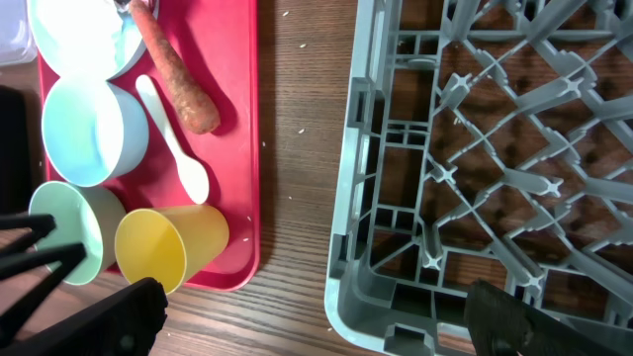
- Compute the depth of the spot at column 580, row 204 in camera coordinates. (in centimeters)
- roughly 24.2 cm
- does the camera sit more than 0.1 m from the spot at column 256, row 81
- yes
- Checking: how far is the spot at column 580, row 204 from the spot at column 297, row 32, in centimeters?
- roughly 27.5 cm
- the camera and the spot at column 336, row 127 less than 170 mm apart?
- no
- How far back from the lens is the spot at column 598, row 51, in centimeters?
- roughly 21.5 cm
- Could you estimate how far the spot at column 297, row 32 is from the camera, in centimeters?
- roughly 30.0 cm
